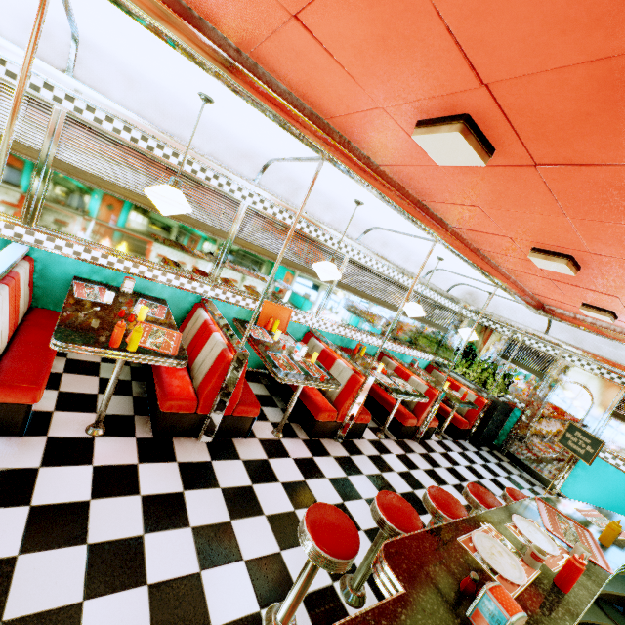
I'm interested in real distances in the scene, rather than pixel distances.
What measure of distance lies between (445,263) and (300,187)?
2.85 m

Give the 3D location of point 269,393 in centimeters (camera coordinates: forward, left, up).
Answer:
(501, 70, -129)

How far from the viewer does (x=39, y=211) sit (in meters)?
3.26

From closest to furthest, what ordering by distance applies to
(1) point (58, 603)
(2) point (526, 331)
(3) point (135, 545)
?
(1) point (58, 603) < (3) point (135, 545) < (2) point (526, 331)

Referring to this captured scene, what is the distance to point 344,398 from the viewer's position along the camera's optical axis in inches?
173

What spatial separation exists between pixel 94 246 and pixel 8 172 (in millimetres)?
935

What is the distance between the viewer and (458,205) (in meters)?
2.86

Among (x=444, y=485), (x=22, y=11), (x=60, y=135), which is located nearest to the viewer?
(x=22, y=11)

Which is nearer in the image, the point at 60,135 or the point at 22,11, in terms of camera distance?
the point at 22,11

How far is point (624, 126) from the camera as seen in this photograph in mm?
1254

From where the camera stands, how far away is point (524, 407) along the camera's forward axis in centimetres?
703

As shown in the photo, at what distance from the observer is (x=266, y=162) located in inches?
155

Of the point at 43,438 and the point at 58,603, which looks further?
the point at 43,438

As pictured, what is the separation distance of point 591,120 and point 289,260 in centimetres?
387

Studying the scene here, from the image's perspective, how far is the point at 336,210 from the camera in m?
4.74

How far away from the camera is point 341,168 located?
2.66m

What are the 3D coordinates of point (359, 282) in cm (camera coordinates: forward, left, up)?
(586, -89, 56)

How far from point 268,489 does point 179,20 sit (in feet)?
12.0

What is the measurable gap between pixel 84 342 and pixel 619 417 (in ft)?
27.8

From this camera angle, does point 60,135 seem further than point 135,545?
Yes

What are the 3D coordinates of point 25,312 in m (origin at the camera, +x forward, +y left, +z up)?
(3.35, 3.07, -0.01)

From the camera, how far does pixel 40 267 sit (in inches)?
134

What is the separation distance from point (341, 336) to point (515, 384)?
15.0ft
